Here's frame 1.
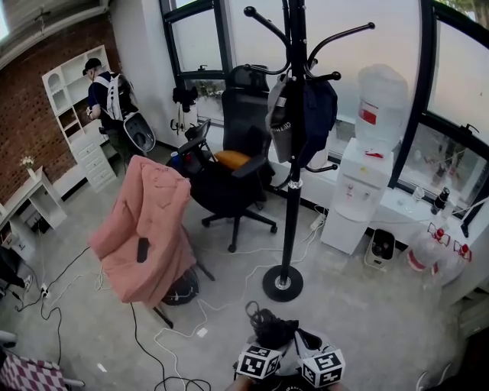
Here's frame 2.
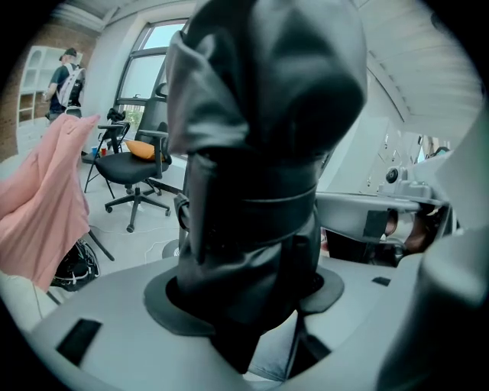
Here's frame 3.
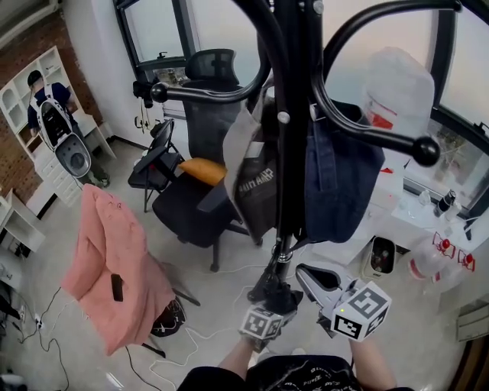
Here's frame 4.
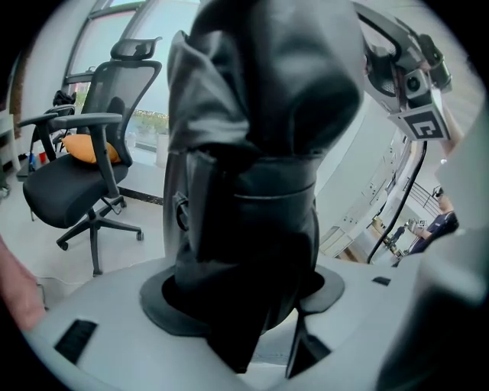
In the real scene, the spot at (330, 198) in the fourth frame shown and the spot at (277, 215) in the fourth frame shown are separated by one hundred fifty centimetres, point to point.
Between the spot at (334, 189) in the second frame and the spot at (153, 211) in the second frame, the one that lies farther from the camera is the spot at (334, 189) in the second frame.
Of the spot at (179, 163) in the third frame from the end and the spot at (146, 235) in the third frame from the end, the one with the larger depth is the spot at (179, 163) in the third frame from the end.
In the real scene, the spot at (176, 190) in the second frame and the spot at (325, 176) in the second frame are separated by one hundred ninety-eight centimetres, point to point.
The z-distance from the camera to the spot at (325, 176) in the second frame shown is one hundred forty-one centimetres.
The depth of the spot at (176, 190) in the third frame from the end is one hundred thirty-three centimetres.
